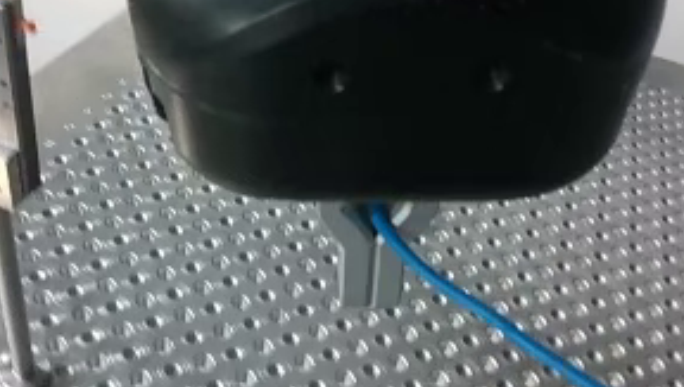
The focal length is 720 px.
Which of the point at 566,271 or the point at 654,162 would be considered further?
the point at 654,162

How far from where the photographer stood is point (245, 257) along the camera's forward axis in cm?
37.0

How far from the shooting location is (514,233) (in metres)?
0.427

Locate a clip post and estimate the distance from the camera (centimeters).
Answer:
[8,288], 24.9 centimeters

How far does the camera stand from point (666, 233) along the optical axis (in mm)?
456

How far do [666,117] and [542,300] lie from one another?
0.262 metres

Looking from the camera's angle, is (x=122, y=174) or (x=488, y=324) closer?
(x=488, y=324)

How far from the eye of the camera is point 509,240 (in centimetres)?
42.0

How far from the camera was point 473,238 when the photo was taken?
16.33 inches

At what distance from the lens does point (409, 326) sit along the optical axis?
13.88 inches

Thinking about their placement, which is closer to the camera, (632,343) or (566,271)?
(632,343)

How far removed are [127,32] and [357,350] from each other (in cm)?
30.6

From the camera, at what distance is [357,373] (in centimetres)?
32.4

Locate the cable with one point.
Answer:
(540, 352)

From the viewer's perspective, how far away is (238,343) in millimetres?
324

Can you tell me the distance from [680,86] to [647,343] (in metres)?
0.327

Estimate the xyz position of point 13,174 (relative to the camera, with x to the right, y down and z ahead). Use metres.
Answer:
(-0.096, -0.006, 0.209)

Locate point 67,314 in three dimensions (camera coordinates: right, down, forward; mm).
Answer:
(-123, 54, 318)
